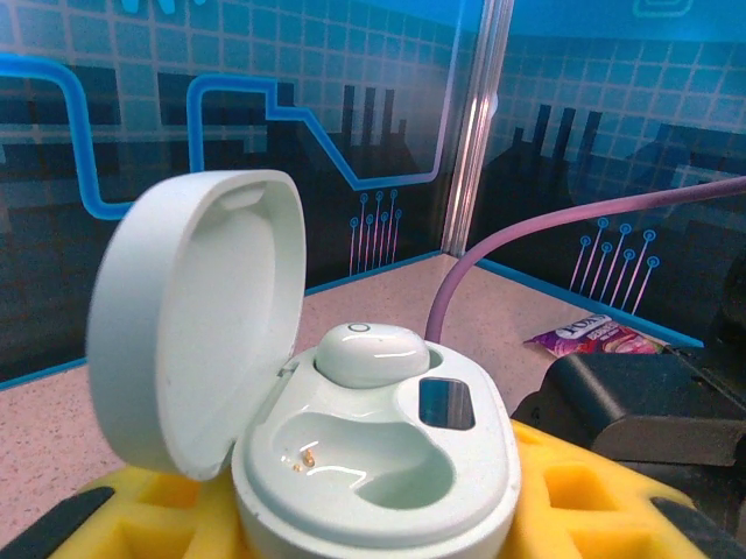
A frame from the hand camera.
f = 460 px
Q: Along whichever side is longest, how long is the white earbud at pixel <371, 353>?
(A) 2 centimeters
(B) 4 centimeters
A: A
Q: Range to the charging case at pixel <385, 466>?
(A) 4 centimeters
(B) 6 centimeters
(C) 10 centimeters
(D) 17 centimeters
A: B
